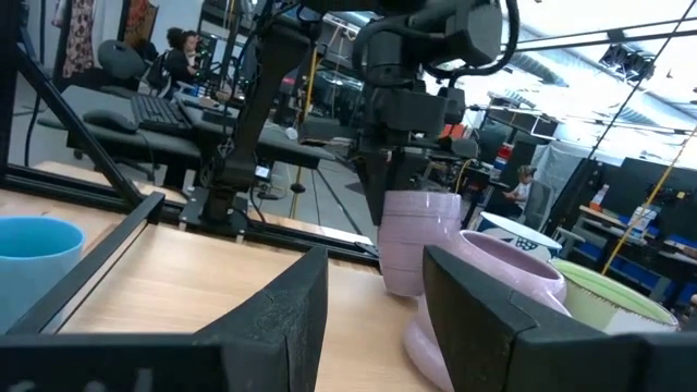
### For the mug at (41, 240), what's the left/right correction for the gripper, in mm? Tell me briefly.
Just about 331 millimetres left.

### How far should I advance the hand so its fingertips are level with the mug at (41, 240), in mm? Tell me briefly.
233 millimetres ahead.

